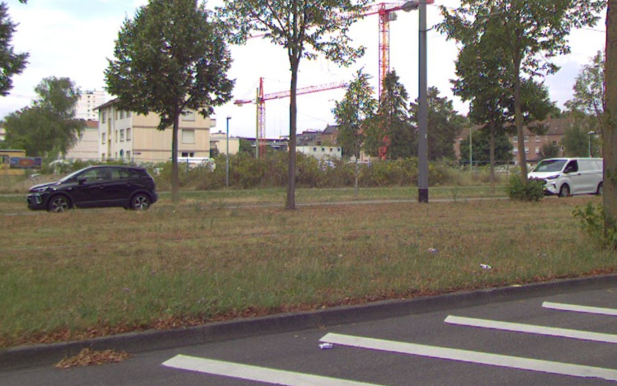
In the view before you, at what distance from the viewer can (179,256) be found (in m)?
8.33

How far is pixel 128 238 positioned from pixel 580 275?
6723 mm

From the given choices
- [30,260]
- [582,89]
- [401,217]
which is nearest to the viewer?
[30,260]

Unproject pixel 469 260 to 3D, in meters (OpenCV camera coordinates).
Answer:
(1.99, 0.79, 7.95)

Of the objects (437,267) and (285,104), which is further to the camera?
(285,104)

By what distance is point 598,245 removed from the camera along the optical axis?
8859mm

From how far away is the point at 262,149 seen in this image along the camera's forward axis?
44.2 m

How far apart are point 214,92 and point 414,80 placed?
1311 centimetres

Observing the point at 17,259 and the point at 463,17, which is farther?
the point at 463,17

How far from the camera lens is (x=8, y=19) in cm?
2740

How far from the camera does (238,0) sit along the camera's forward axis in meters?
17.6

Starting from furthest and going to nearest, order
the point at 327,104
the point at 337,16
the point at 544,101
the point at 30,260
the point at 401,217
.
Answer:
the point at 544,101, the point at 327,104, the point at 337,16, the point at 401,217, the point at 30,260

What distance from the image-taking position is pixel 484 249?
9.20 meters

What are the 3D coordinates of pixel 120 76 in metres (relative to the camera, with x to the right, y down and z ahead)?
(-8.62, -5.16, 29.38)

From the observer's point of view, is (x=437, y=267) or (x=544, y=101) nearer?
(x=437, y=267)

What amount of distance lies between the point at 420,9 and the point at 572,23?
262 inches

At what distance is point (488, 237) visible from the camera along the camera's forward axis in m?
11.0

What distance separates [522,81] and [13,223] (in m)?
32.0

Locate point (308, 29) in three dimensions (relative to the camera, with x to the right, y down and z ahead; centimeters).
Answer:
(-1, -462, 1870)

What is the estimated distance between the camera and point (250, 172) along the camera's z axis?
140 ft

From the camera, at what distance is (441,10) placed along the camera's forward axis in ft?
77.5

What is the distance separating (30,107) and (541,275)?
2914 inches

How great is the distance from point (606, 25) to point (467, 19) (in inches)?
669
